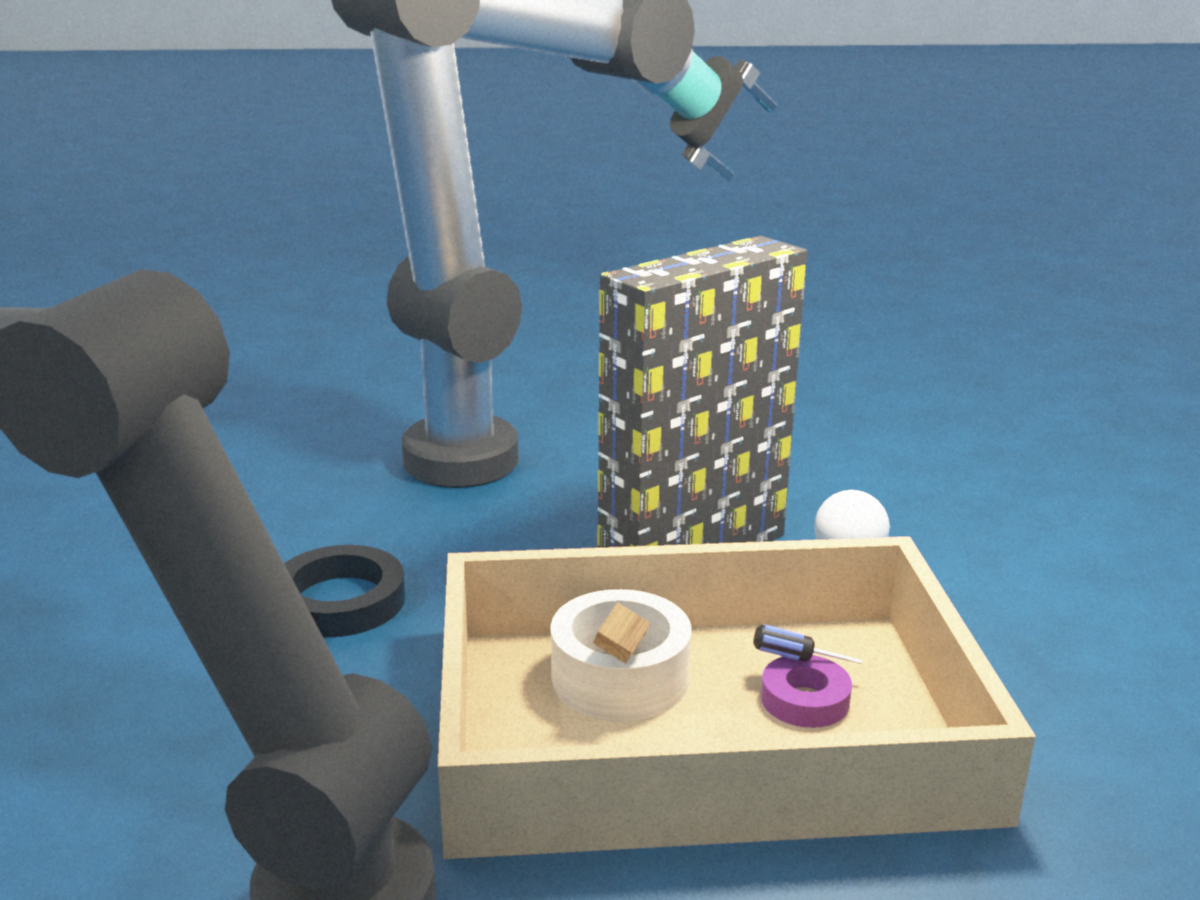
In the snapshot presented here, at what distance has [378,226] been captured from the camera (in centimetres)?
216.0

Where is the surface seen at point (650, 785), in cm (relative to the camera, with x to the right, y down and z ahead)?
(3.2, 21.2, 78.5)

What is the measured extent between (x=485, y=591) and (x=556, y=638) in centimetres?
9.5

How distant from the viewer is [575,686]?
921 mm

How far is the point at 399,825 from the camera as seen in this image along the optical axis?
2.539ft

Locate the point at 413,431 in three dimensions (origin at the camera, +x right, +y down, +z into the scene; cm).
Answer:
(-19.6, -1.9, 130.6)

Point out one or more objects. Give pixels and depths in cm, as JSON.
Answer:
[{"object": "box", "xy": [698, 395], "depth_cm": 103.5}]

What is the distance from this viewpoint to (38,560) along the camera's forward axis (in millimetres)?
1129

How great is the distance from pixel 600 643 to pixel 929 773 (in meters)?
0.24

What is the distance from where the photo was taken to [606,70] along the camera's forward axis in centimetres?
127.6

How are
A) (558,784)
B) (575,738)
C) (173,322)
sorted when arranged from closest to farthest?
(173,322), (558,784), (575,738)

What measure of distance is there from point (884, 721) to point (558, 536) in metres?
0.38

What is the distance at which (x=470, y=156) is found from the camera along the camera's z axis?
267.3 cm

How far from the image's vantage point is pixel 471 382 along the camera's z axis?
1244 mm

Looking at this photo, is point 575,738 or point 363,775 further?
point 575,738

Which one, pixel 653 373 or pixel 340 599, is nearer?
pixel 653 373

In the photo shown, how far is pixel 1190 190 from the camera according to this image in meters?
2.45

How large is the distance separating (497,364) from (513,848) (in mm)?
862
